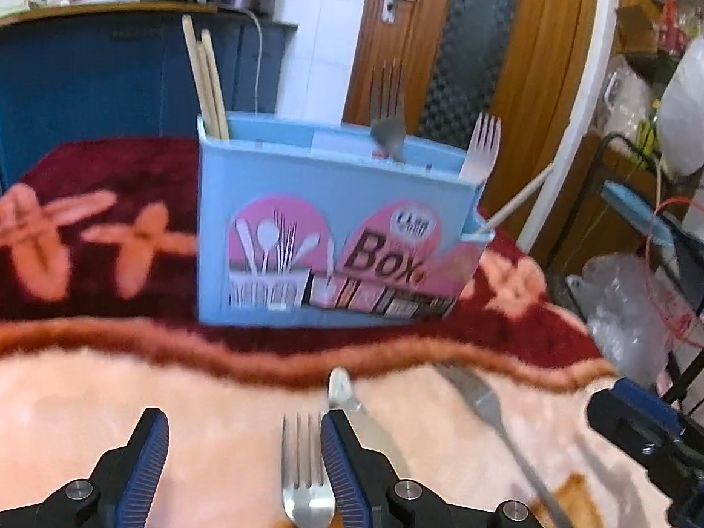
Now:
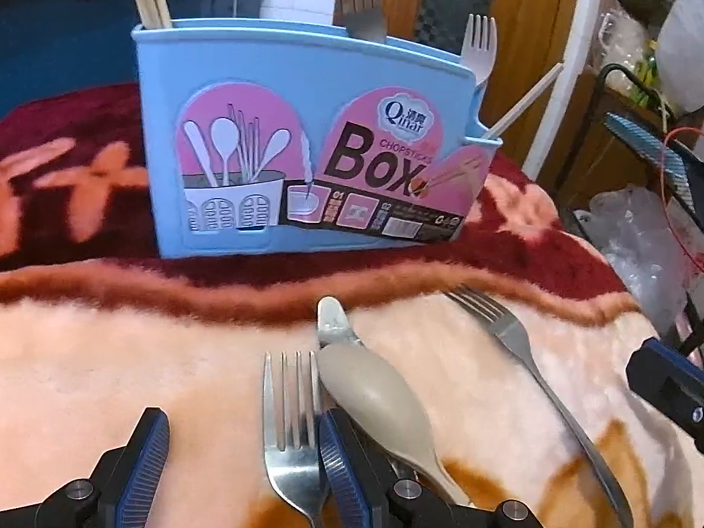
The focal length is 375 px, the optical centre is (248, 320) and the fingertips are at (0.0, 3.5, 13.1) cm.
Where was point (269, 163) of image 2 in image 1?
[300, 258]
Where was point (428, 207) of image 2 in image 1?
[424, 293]
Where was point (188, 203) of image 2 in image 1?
[231, 283]
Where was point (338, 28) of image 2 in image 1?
[364, 137]
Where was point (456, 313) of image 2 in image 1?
[440, 384]
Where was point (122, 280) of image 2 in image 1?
[171, 341]
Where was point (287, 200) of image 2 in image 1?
[311, 287]
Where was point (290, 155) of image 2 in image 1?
[318, 253]
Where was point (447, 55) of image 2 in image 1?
[454, 154]
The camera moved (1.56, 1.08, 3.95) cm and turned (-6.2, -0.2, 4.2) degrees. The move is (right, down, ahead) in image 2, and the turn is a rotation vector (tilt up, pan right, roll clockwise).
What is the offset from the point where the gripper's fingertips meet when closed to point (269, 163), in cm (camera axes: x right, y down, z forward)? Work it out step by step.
Match in image 1: (300, 258)
Lens distortion: too large to triangulate
Depth ≈ 14.5 cm
Right of the camera ≈ 0.9 cm
Down from the camera ≈ -6.5 cm
From the fingertips = (right, down, depth) - fingertips = (0.9, -6.5, 14.5) - (0.0, 3.5, 13.1) = (0.9, -10.0, 1.4) cm
Would closing now pinch that exact spot? no
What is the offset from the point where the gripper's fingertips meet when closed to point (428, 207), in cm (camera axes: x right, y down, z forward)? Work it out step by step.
Match in image 1: (424, 293)
Lens distortion: too large to triangulate
Depth ≈ 17.8 cm
Right of the camera ≈ 9.7 cm
Down from the camera ≈ -6.1 cm
From the fingertips = (right, down, depth) - fingertips = (9.7, -6.1, 17.8) - (0.0, 3.5, 13.1) = (9.7, -9.6, 4.7) cm
Would closing now pinch that exact spot? no
